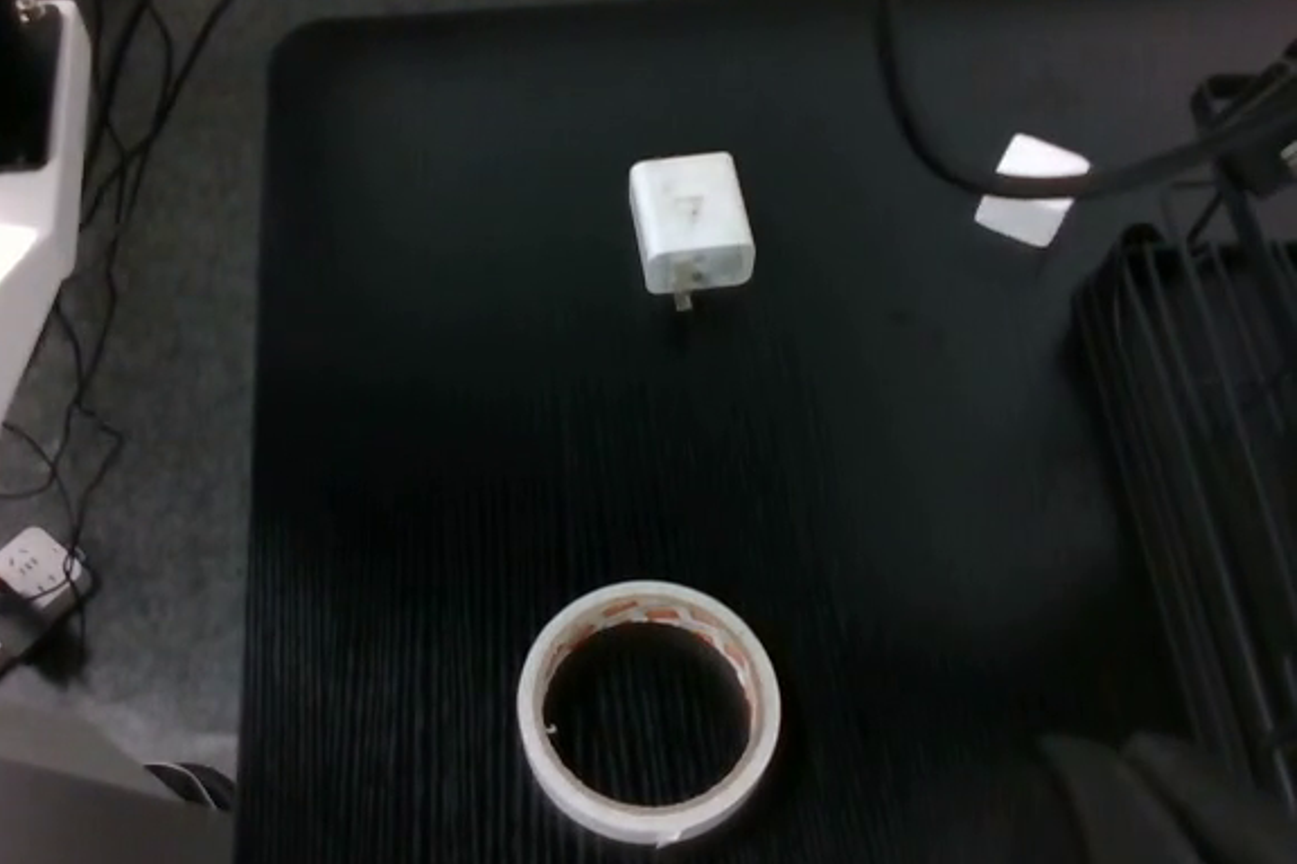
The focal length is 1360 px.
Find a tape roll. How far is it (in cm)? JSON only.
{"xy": [628, 603], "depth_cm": 51.1}
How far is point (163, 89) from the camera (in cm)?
157.2
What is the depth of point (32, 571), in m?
1.268
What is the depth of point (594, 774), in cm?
49.3
